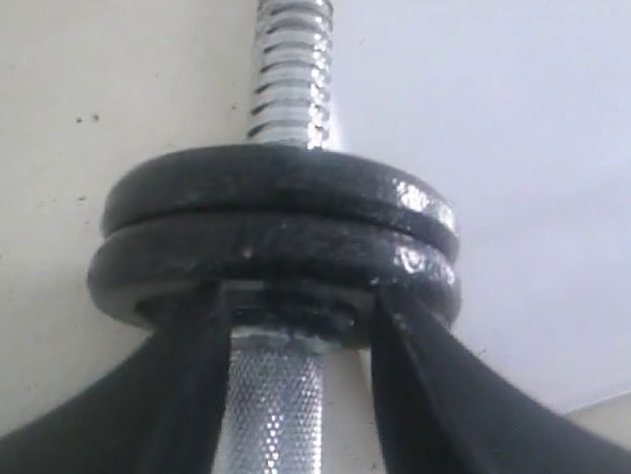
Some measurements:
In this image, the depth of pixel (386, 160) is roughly 25 cm.
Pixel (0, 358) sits 19 cm from the camera.
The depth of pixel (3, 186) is 21 cm.
